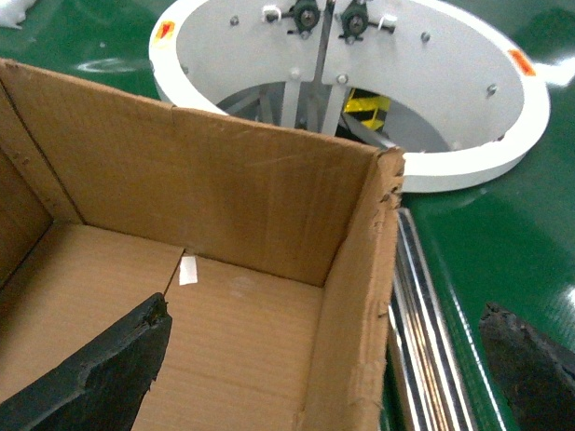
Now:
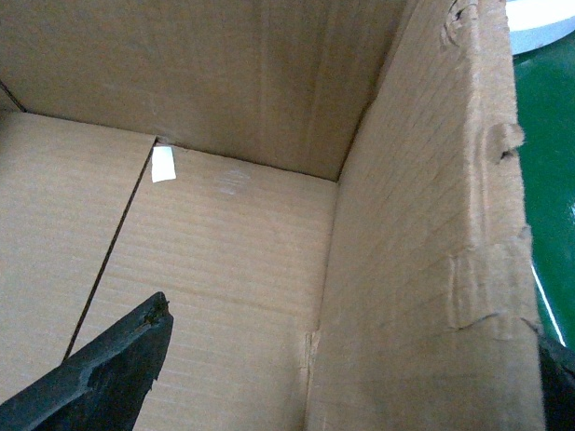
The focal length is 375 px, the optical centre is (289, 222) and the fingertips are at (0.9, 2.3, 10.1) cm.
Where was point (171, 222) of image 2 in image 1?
[191, 318]
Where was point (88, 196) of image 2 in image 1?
[129, 295]
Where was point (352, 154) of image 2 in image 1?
[333, 273]
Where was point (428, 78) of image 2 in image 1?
[363, 252]
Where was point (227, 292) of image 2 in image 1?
[233, 377]
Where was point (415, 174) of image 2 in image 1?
[351, 311]
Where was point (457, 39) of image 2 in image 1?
[372, 240]
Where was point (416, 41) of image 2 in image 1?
[362, 220]
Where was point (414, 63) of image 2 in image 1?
[360, 235]
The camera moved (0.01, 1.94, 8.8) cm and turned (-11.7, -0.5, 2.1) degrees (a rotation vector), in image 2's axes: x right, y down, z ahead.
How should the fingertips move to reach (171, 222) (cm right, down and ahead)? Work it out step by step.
In image 1: (191, 318)
Lens distortion: small
With the camera's turn undone = (191, 318) rotated by (11.7, 0.5, -2.1) degrees = (200, 243)
Parallax in x = 200 - 171 = 29 px
Pixels from centre = 200 - 289 = -89 px
Depth = (focal length * move right - pixels from centre * move ahead) / parallax = (375 * 0.01 - (-89) * 8.8) / 29 = (3.75 - (-783.2)) / 29 = 786.95 / 29 = 27.1 cm
Right of the camera = (x - centre x) * depth / focal length = (171 - 289) * 27.1 / 375 = -8.5 cm
Down from the camera = (y - centre y) * depth / focal length = (222 - 222) * 27.1 / 375 = 0.0 cm
From the fingertips = (right, down, depth) - fingertips = (-8.5, 0.0, 27.1) - (0.9, 2.3, 10.1) = (-9.4, -2.3, 17.0) cm
Between the fingers? no
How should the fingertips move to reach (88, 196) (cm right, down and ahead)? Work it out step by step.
In image 1: (129, 295)
Lens distortion: small
With the camera's turn undone = (129, 295) rotated by (11.7, 0.5, -2.1) degrees = (137, 223)
Parallax in x = 137 - 88 = 49 px
Pixels from centre = 137 - 289 = -152 px
Depth = (focal length * move right - pixels from centre * move ahead) / parallax = (375 * 0.01 - (-152) * 8.8) / 49 = (3.75 - (-1337.6)) / 49 = 1341.35 / 49 = 27.4 cm
Right of the camera: about -14.9 cm
Down from the camera: about -1.9 cm
From the fingertips = (right, down, depth) - fingertips = (-14.9, -1.9, 27.4) - (0.9, 2.3, 10.1) = (-15.8, -4.2, 17.3) cm
Between the fingers? no
